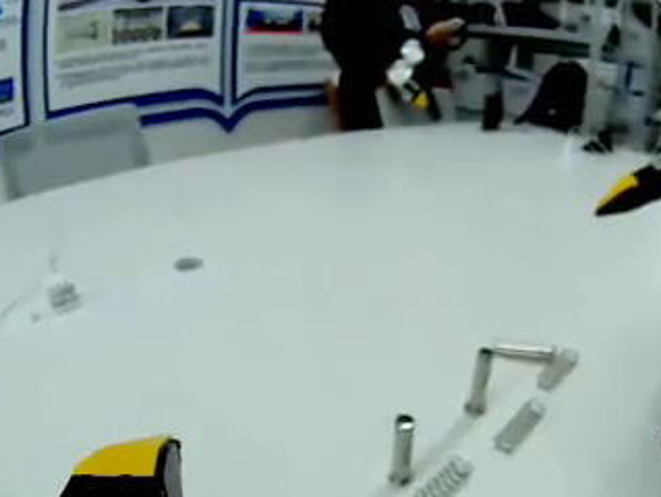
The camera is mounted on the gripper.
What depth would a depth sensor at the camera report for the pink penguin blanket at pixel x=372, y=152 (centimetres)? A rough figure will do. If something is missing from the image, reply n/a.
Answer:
n/a
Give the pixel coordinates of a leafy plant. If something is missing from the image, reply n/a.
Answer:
n/a
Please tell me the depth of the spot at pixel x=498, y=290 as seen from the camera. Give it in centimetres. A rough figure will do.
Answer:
48 cm.
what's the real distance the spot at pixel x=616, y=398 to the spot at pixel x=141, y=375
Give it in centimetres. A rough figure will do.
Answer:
41 cm.
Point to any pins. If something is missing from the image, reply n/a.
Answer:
x=479, y=384
